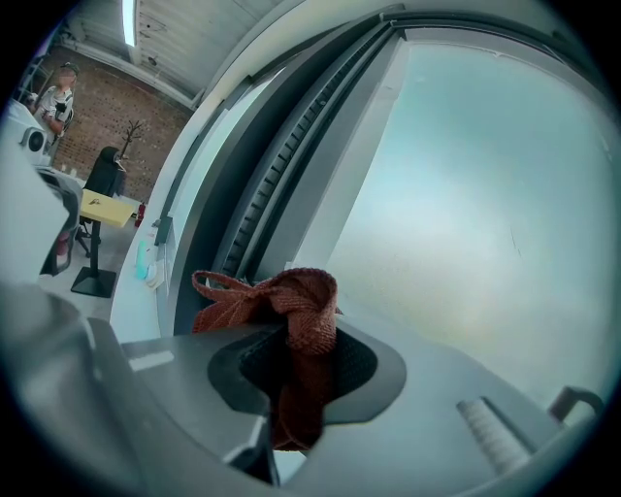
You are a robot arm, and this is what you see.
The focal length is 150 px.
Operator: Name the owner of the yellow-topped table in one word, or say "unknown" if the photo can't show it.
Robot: Unknown
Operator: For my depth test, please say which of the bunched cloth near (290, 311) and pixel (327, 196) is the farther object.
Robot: My answer is pixel (327, 196).
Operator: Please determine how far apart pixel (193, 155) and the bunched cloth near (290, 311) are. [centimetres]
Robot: Around 192.0 cm, point to point.
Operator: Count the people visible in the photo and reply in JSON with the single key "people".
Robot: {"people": 1}
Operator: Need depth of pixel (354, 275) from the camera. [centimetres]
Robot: Around 15.2 cm.
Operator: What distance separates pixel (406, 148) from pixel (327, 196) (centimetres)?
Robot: Looks like 12.2 cm.
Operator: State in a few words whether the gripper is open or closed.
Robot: Closed on some fabric
